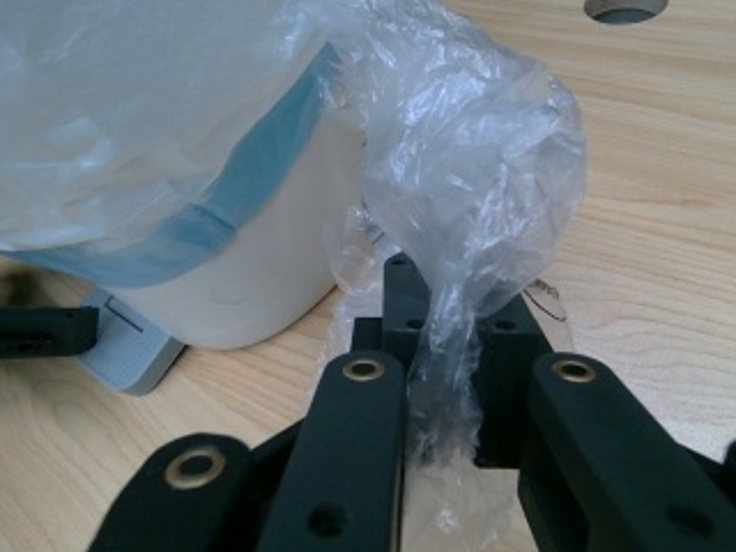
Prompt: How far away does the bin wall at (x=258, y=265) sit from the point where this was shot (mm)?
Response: about 194 mm

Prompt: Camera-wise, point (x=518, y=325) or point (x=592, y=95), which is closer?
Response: point (x=518, y=325)

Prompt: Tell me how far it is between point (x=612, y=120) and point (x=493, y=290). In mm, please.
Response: about 211 mm

